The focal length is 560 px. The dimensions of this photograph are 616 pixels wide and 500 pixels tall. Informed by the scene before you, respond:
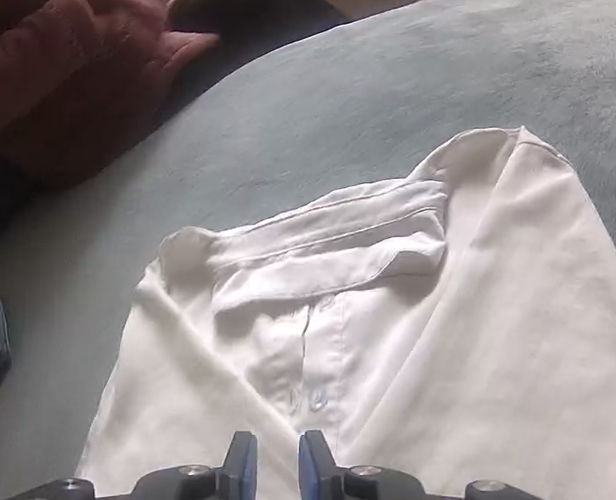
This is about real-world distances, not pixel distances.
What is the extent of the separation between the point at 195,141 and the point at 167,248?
0.254 meters

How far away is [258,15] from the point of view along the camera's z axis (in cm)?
86.1

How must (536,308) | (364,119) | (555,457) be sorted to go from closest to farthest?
(555,457) < (536,308) < (364,119)

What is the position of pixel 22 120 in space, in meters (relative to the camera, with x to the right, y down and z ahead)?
(-0.409, -0.200, 0.729)

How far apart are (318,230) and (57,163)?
566mm

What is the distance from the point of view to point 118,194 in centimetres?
66.1

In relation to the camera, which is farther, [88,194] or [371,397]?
[88,194]

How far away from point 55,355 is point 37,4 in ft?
1.657

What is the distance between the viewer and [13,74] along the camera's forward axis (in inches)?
25.19

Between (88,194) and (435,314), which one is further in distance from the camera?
(88,194)

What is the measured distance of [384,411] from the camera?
26.4cm

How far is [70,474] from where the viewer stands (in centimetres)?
34.6

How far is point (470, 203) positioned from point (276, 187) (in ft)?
0.624

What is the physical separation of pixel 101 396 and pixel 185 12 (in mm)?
742

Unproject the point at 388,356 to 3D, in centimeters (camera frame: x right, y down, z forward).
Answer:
(4.3, 5.6, 29.3)

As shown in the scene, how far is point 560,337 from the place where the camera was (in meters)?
0.250

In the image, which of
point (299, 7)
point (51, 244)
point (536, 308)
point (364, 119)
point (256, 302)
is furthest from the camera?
point (299, 7)

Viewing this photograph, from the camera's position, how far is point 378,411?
265mm

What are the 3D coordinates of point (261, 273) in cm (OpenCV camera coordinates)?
(-3.2, 1.6, 38.9)

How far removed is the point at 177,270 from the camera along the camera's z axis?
0.429 meters

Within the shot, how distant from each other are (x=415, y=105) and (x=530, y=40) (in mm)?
132

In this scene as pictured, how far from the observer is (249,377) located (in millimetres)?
323

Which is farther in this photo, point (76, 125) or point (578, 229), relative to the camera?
point (76, 125)
